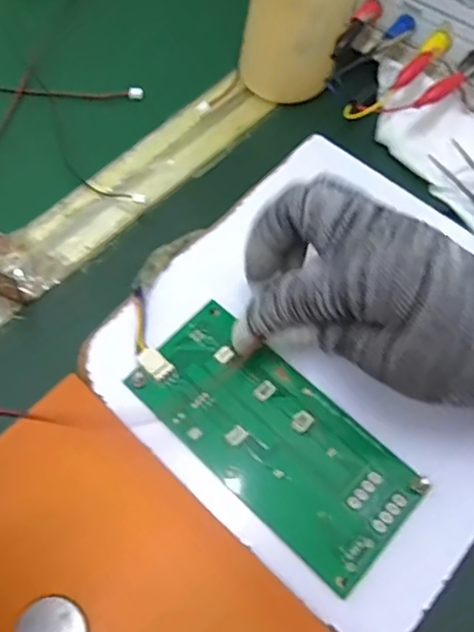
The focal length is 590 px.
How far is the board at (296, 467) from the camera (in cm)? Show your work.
Edges: (138, 355), (377, 558)
True size ≈ 14.7 cm
Apparent size = √((377 − 138)² + (558 − 355)²) = 314 px
Depth = focal length × true size ÷ apparent size = 590 × 14.7 ÷ 314 = 27.6 cm
